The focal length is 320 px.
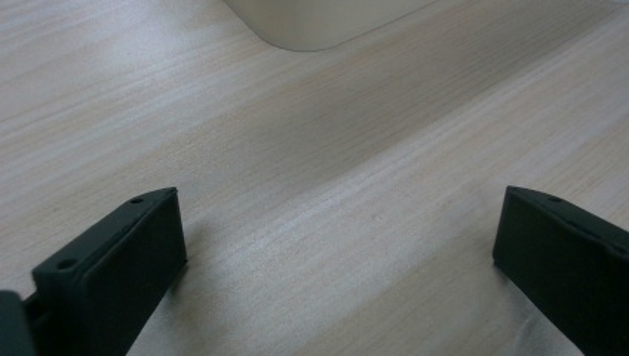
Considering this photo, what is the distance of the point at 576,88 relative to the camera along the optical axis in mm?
131

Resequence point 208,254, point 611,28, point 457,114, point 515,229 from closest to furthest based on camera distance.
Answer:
point 515,229 → point 208,254 → point 457,114 → point 611,28

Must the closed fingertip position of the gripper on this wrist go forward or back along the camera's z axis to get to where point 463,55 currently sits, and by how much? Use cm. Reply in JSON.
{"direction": "forward", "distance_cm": 2.6}

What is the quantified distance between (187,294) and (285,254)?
0.03 meters

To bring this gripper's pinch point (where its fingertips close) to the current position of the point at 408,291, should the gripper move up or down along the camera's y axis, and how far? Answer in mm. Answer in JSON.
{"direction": "down", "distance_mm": 27}

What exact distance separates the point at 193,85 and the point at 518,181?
0.13m

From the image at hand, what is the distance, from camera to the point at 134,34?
0.14 meters

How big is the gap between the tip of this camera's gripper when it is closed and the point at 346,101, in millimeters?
39

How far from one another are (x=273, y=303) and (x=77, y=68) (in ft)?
0.41

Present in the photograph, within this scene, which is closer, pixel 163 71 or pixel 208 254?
pixel 208 254

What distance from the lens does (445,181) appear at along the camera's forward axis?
0.11 metres

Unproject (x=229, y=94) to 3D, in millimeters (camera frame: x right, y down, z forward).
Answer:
(-33, -33, 127)

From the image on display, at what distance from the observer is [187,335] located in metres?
0.09

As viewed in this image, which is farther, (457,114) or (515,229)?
(457,114)

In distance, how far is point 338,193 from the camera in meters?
0.11

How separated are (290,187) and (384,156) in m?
0.04

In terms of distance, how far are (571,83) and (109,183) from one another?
183 mm

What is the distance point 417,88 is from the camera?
0.428 feet

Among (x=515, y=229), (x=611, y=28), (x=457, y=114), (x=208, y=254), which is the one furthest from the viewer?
(x=611, y=28)

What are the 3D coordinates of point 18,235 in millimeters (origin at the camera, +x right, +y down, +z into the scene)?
(-92, 18, 100)

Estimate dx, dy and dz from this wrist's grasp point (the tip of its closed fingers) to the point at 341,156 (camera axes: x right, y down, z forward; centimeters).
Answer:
(0.0, -1.4, 0.3)

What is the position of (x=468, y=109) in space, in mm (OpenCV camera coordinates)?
(61, -27, 126)

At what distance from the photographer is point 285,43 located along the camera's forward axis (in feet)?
0.45

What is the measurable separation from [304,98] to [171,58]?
6.1 cm

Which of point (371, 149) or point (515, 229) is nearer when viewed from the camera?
point (515, 229)

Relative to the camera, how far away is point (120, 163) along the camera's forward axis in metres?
0.11

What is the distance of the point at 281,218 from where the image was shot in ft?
0.34
